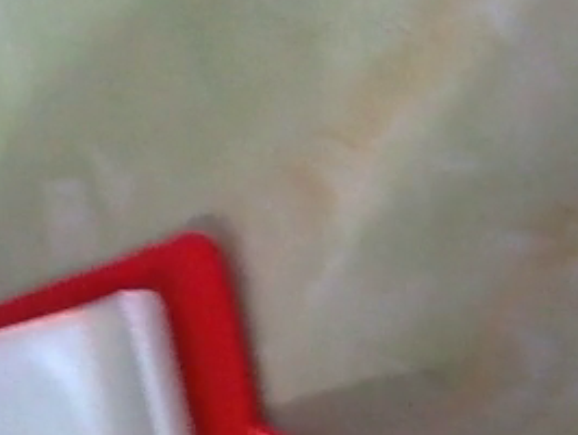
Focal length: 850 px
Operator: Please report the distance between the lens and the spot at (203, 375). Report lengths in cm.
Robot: 12.4 cm
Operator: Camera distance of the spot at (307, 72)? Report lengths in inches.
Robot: 4.6 in
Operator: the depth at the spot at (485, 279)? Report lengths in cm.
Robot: 9.9 cm
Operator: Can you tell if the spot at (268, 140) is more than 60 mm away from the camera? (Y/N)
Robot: Y
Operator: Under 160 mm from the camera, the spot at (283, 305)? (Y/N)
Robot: Y
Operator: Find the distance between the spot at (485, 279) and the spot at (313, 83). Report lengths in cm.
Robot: 3.6 cm
